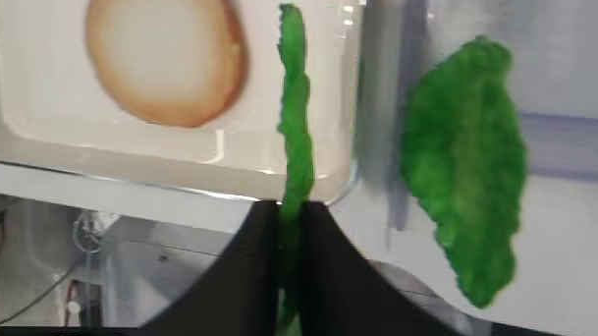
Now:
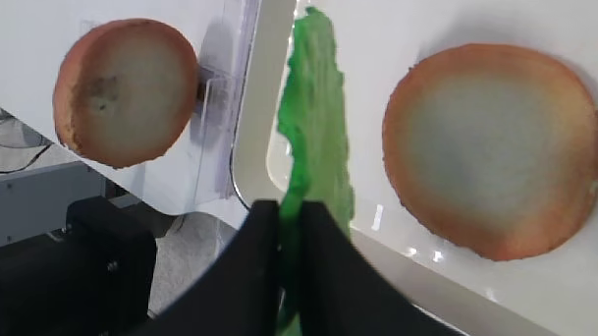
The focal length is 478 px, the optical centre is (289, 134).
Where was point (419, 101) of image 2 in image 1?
[105, 18]
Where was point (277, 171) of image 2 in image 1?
[17, 124]
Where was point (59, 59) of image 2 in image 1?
out of view
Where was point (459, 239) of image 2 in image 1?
[167, 120]
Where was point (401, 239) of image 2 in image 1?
[137, 143]
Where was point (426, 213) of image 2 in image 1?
[139, 108]
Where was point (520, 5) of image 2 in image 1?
out of view
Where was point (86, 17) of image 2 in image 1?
out of view
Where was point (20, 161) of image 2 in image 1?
out of view
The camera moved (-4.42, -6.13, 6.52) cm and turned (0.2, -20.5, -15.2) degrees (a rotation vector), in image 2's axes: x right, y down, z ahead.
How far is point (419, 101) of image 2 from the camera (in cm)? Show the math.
Same point in image 1: (105, 18)
Lens distortion: small
Without the rotation = (105, 18) rotated by (-0.2, 20.5, 15.2) degrees = (316, 6)
Parallax in x = 316 - 419 = -103 px
Pixels from centre = 316 - 289 = 27 px
Depth = (focal length × move right - pixels from centre × move ahead) / parallax = (478 × (-4.42) - 27 × 6.52) / (-103) = (-2112.76 - 176.04) / (-103) = -2288.8 / (-103) = 22.2 cm
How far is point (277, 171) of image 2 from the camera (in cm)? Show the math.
Same point in image 1: (17, 124)
Lens distortion: small
Without the rotation = (17, 124) rotated by (-0.2, 20.5, 15.2) degrees = (220, 85)
Parallax in y = 85 - 171 = -86 px
Pixels from centre = 85 - 134 = -49 px
Depth = (focal length × move down - pixels from centre × move ahead) / parallax = (478 × (-6.13) - (-49) × 6.52) / (-86) = (-2930.14 - (-319.48)) / (-86) = -2610.66 / (-86) = 30.4 cm
